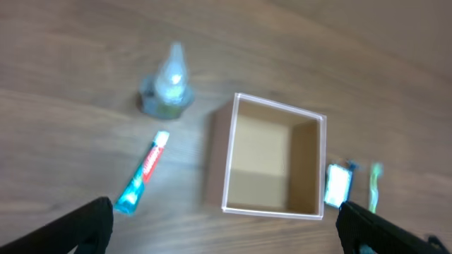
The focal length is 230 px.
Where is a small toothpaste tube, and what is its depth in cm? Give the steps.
Position in the image: (126, 204)
Edge pixels: (122, 212), (168, 133)
Size in pixels = √((168 − 122)² + (212 − 133)²) = 91 px
Real size ≈ 15.3 cm
Distance from the camera = focal length × real size ÷ size in pixels = 230 × 15.3 ÷ 91 = 38.7 cm
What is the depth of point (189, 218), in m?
0.415
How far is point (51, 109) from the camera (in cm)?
36.5
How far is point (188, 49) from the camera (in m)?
0.473
